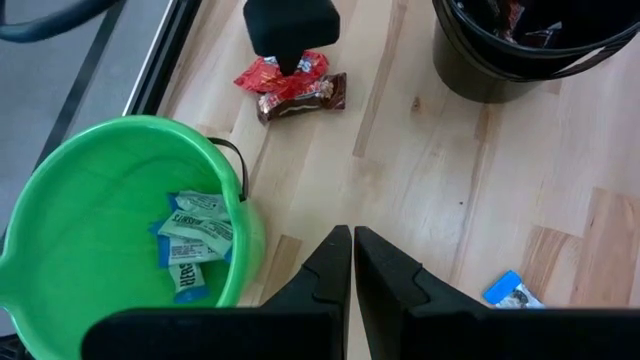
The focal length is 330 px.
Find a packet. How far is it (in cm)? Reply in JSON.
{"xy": [192, 290], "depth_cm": 30.2}
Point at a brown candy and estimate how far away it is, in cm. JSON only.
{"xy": [323, 95], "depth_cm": 32.1}
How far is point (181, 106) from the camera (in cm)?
36.5
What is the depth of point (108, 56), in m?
1.432
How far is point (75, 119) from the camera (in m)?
1.400
